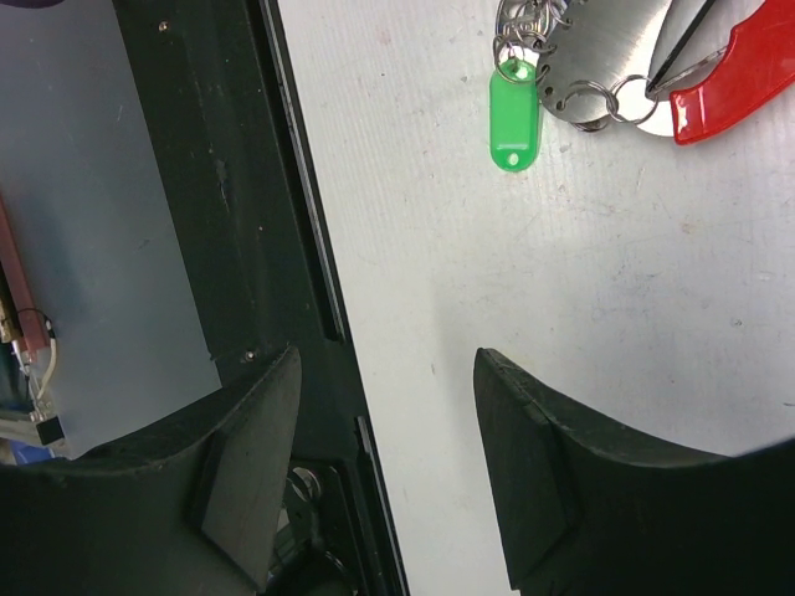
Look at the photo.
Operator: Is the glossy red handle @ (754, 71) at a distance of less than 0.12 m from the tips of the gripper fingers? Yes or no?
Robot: No.
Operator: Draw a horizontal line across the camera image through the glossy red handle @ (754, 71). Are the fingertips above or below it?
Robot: Below.
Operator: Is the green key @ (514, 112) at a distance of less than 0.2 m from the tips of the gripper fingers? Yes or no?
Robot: Yes.
